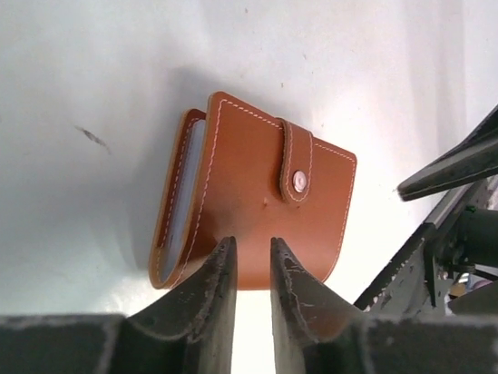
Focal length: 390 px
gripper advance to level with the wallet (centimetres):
2.7
